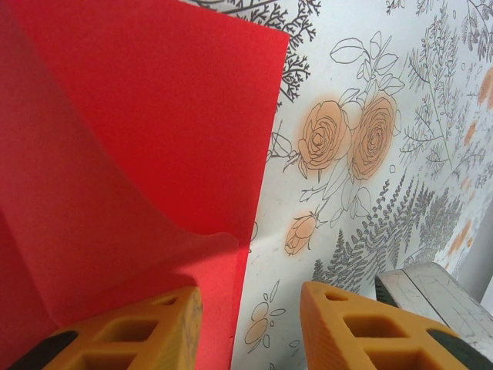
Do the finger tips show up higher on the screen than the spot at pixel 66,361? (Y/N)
Y.
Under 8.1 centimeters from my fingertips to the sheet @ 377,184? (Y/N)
N
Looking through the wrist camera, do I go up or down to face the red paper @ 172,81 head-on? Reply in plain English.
To be aimed dead at the red paper @ 172,81, I should move in my camera view up.
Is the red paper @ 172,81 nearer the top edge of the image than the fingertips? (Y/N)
Y.
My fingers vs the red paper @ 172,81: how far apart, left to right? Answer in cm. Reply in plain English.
Compared with the fingertips, the red paper @ 172,81 sits off to the side by 1.7 centimeters to the left.
